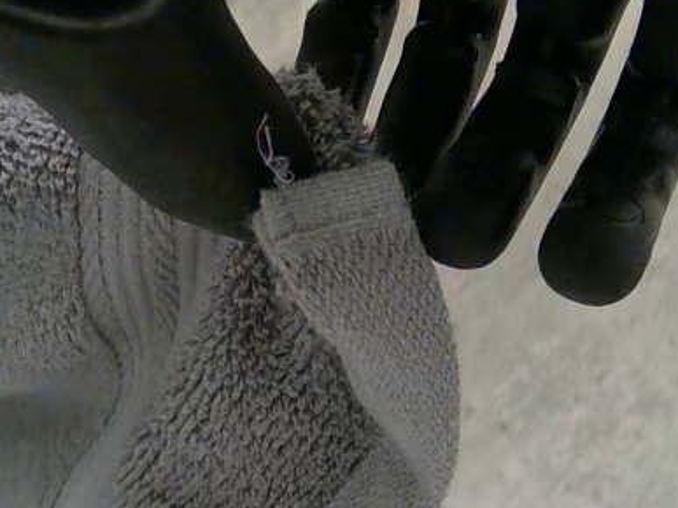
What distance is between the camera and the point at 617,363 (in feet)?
2.100

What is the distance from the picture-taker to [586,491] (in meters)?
0.628

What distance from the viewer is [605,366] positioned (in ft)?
2.116

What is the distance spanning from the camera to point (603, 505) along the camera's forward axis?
24.29 inches

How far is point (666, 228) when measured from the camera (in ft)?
2.124

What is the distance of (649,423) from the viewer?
24.20 inches

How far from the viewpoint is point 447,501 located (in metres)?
0.690

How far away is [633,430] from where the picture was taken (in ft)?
2.032
